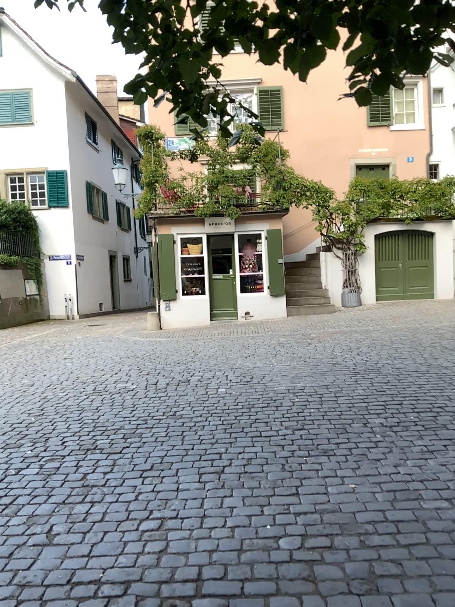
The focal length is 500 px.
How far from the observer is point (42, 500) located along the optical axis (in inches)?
135

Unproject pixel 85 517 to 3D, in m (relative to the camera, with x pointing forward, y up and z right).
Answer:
(3.15, -1.35, -0.90)

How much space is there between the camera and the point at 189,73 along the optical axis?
2.23 m

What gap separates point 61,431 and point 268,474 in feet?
7.47

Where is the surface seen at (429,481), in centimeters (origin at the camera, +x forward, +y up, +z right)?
(335, -120, 134)

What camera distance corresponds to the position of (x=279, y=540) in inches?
109

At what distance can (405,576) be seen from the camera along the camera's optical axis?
2408mm

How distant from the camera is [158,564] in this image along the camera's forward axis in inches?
103

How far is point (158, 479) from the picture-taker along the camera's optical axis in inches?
144

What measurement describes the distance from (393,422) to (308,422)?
76cm

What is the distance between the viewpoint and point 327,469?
12.0ft

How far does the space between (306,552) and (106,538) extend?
1132 mm

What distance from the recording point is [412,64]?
7.82 ft

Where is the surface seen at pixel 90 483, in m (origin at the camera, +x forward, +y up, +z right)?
(3.64, -1.32, -1.00)

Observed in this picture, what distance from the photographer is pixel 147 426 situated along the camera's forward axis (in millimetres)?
4891
